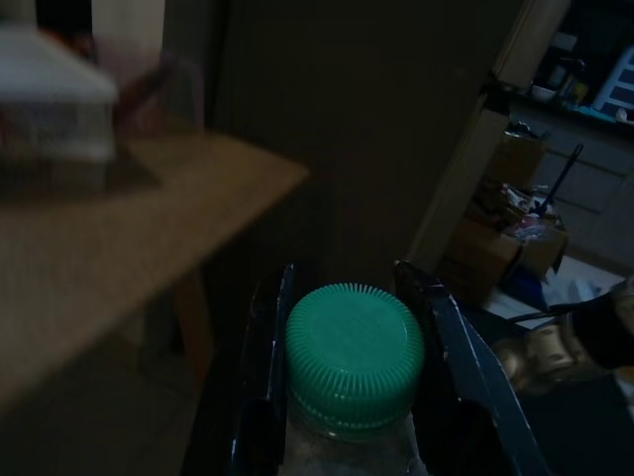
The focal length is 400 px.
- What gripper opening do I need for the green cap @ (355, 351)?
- 1.0 in
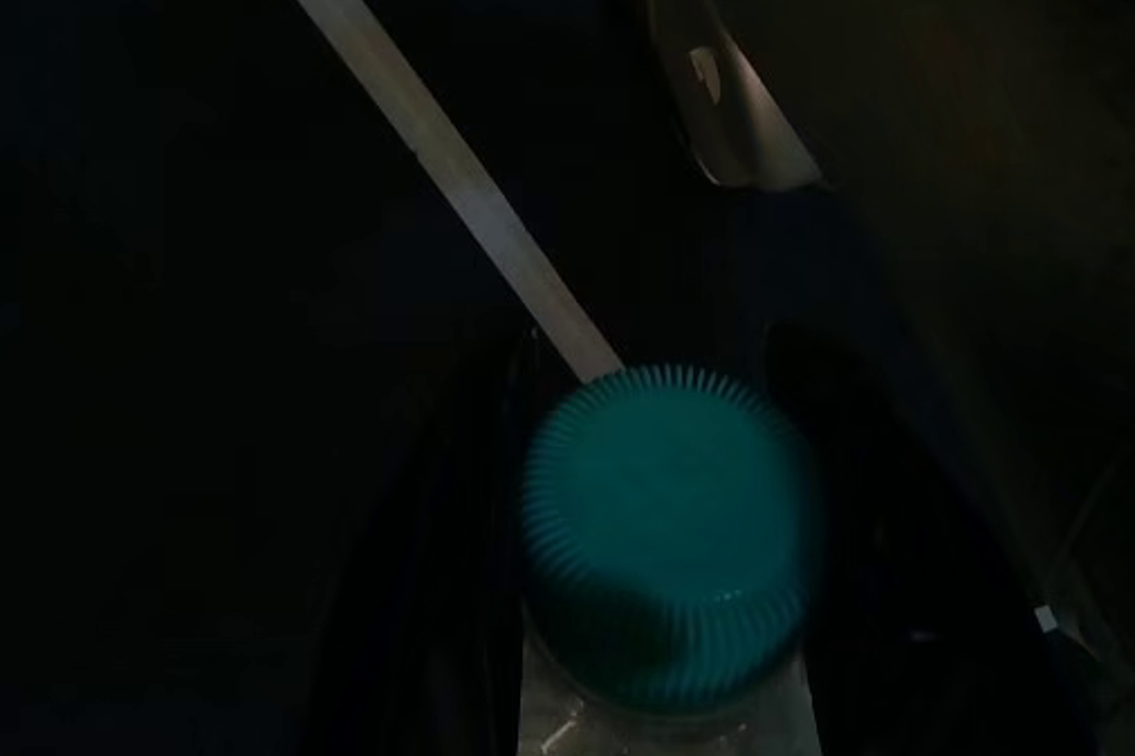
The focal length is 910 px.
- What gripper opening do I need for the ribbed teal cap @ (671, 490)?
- 1.0 in
